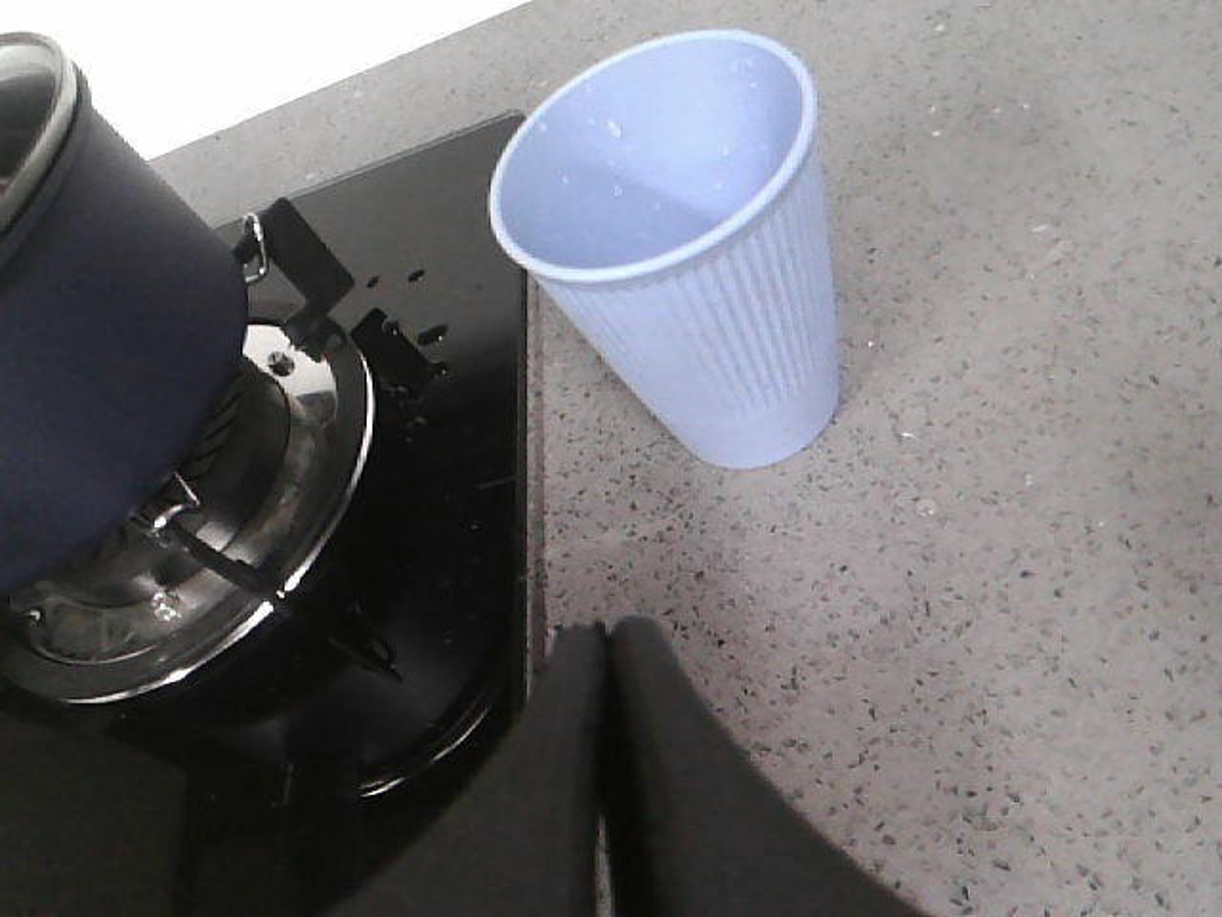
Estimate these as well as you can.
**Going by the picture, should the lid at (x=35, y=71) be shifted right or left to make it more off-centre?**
left

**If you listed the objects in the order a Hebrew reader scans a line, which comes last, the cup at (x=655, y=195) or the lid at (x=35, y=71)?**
the lid

